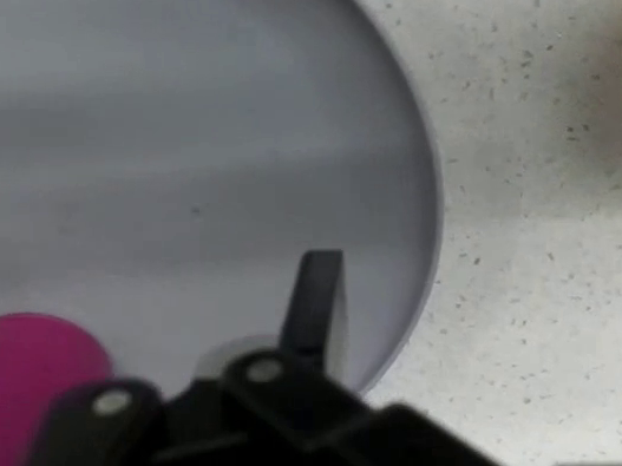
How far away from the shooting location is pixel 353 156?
308 millimetres

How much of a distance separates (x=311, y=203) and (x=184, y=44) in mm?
73

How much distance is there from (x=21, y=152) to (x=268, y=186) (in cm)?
8.5

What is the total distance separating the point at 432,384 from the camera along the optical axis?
1.227 feet

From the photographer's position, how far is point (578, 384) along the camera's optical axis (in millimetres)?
374

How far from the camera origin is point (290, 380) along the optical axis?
0.365 feet

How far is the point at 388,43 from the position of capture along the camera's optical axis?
0.891ft

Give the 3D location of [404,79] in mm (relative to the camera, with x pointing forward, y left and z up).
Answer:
(280, -31, 51)

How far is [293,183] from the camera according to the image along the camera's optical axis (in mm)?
316

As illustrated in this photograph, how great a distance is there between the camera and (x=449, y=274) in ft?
1.125

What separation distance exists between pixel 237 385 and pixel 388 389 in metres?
0.271

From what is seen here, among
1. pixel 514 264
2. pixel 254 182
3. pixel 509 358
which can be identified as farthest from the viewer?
pixel 509 358

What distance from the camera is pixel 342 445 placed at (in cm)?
9.4

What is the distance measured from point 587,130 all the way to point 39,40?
191mm

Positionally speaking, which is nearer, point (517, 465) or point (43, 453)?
point (43, 453)

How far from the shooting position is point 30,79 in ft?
0.974

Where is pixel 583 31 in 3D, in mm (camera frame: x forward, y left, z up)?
(286, -94, 70)

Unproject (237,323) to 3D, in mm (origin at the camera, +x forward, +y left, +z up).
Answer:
(350, 28, -36)

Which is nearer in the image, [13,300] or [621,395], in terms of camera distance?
[13,300]

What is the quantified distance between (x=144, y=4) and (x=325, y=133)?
0.241 feet

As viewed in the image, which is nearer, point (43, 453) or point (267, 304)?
point (43, 453)

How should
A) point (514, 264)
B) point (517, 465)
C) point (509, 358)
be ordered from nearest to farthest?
1. point (514, 264)
2. point (509, 358)
3. point (517, 465)

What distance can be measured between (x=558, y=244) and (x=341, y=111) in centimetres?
10.6
